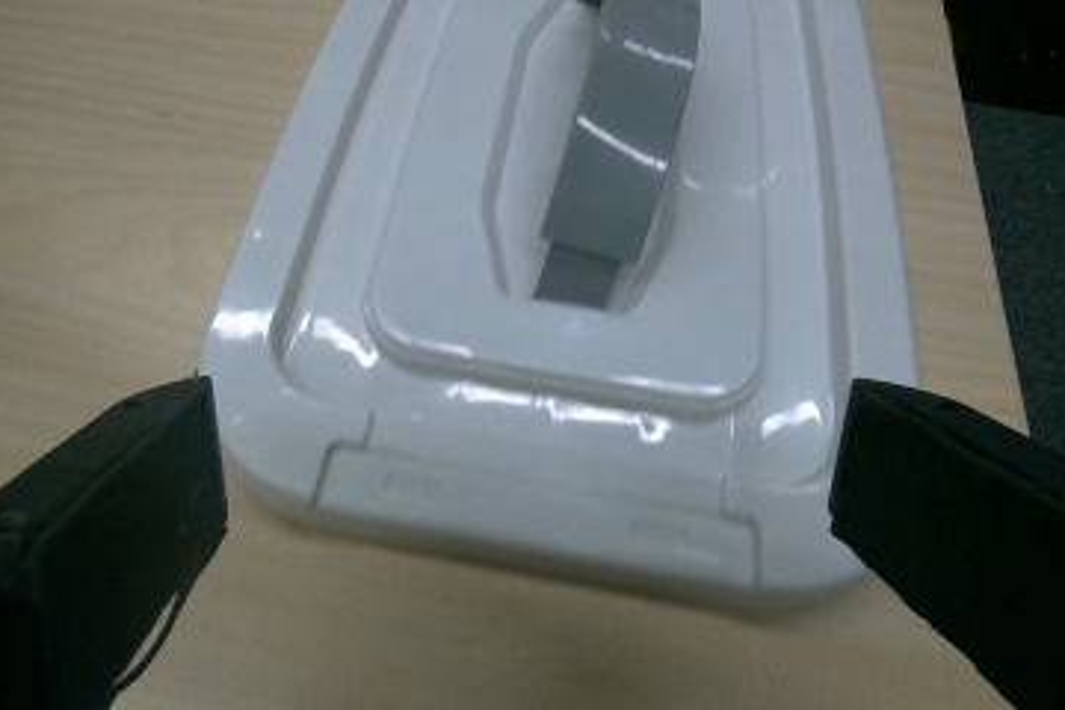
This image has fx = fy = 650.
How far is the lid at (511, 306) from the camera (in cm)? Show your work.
True span ≈ 17.0 cm
Endpoints: (217, 306), (906, 306)
Span in the image = 906 - 217 = 689 px
Depth = focal length · true span / span in the image = 650 · 17.0 / 689 = 16.0 cm
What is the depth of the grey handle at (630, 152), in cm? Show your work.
True span ≈ 2.3 cm
Endpoints: (570, 136), (667, 162)
Span in the image = √((667 - 570)² + (162 - 136)²) = 100 px
Depth = focal length · true span / span in the image = 650 · 2.3 / 100 = 14.9 cm
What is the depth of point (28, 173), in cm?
18.9
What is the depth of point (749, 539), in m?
0.134
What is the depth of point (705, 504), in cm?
13.8
